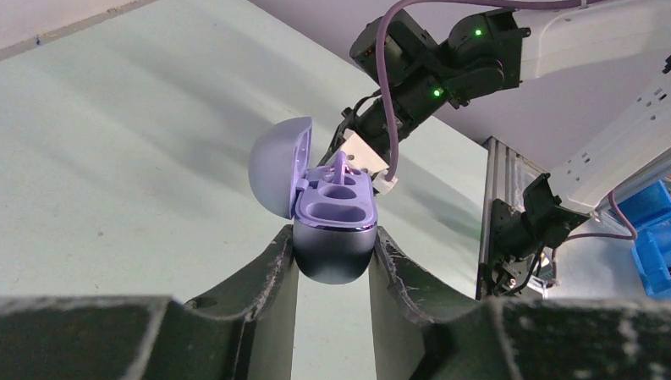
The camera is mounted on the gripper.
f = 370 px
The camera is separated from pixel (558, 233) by 21 in.
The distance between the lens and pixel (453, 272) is 22 in.
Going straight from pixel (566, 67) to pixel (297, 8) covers 24 in.
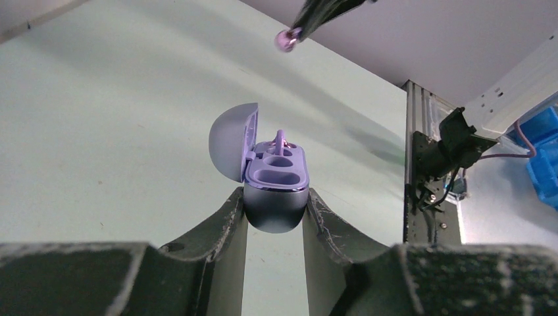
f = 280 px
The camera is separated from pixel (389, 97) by 28 in.
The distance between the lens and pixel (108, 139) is 16 in.
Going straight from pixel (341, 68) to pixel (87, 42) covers 21 in.
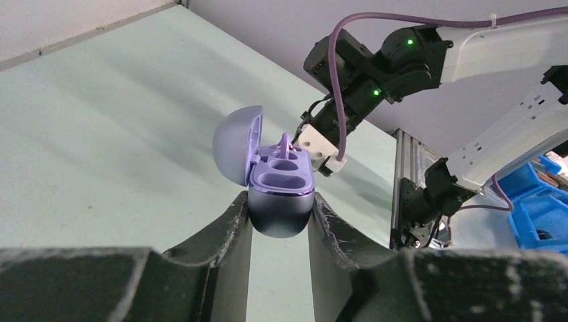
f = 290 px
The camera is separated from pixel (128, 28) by 25 in.
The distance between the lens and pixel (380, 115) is 34 in.
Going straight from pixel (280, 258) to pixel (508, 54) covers 16 in.
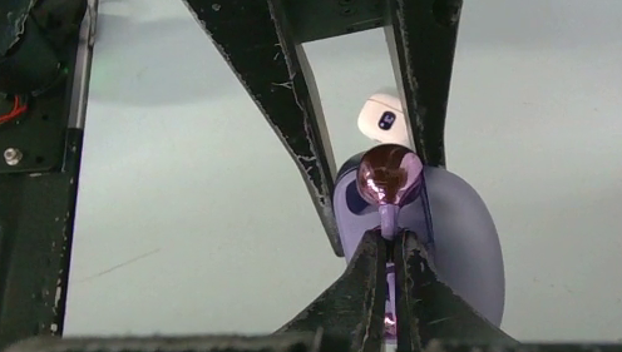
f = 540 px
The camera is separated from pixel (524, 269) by 17 in.
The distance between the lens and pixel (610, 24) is 20 in.
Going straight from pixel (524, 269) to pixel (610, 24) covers 11 in.
